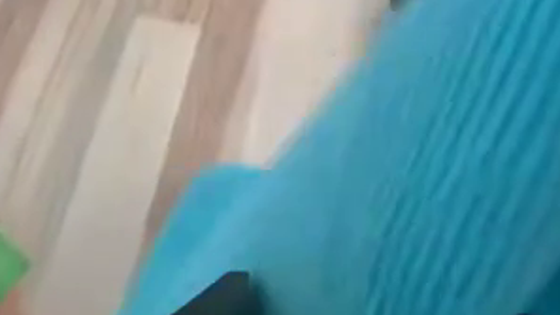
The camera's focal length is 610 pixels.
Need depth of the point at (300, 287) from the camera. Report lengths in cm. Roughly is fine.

9cm

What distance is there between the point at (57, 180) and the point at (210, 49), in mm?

126mm

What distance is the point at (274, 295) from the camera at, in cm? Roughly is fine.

10cm

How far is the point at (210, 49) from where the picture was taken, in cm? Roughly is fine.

39cm

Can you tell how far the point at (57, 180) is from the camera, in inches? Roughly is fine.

13in

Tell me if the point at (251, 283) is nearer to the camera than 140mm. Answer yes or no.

yes

